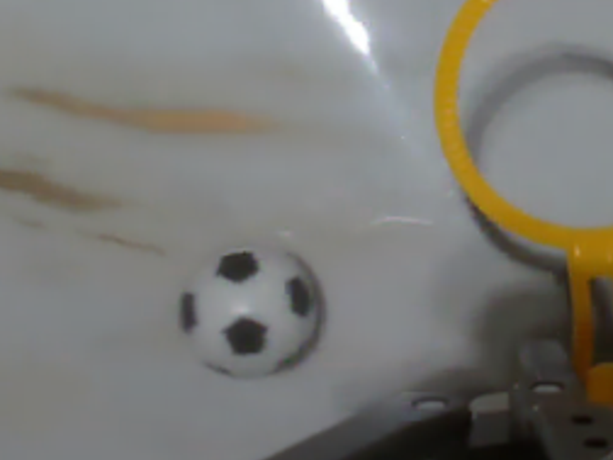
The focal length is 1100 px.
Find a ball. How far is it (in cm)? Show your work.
Location: (251, 307)
Endpoints: (181, 312), (322, 312)
Apparent size = 322 − 181 = 141 px
Actual size ≈ 3.7 cm
Depth = focal length × actual size / apparent size = 1100 × 3.7 / 141 = 28.9 cm
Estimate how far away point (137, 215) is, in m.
0.307
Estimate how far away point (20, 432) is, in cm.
30.5
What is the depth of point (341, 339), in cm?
30.6
